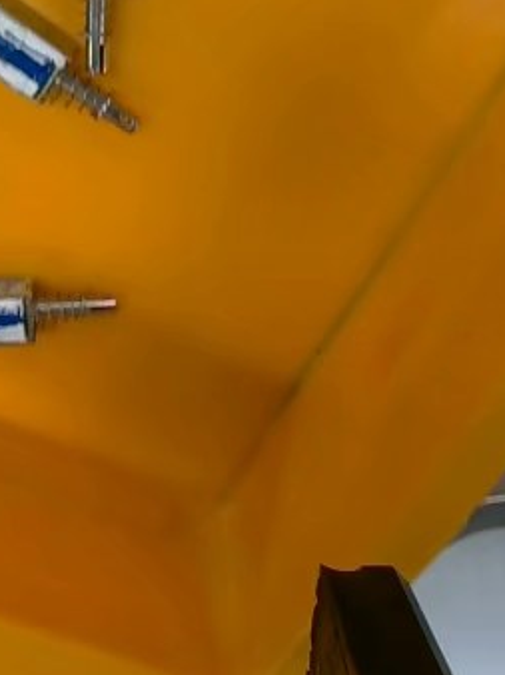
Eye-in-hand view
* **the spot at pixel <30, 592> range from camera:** 8.3 in
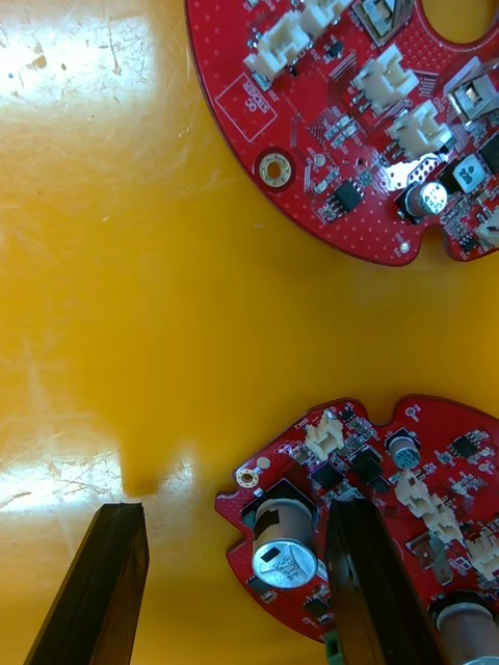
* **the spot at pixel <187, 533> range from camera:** 4.6 in
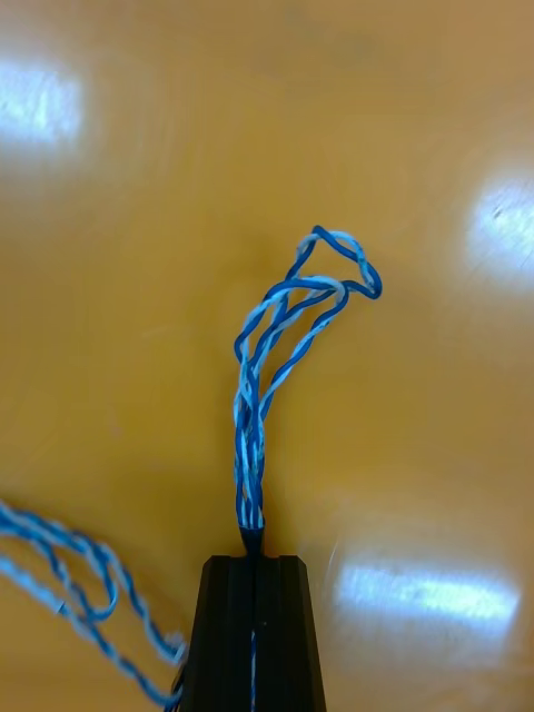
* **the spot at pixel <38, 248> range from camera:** 3.4 in
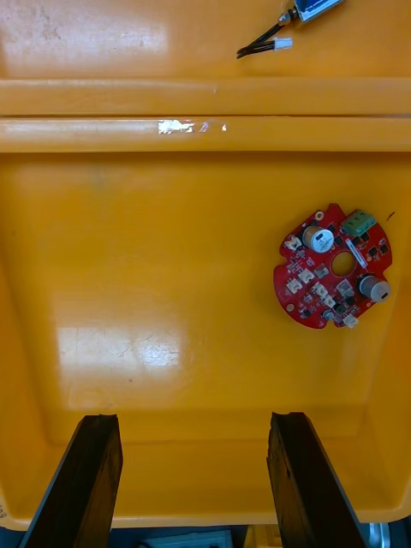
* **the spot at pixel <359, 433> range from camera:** 12.6 in
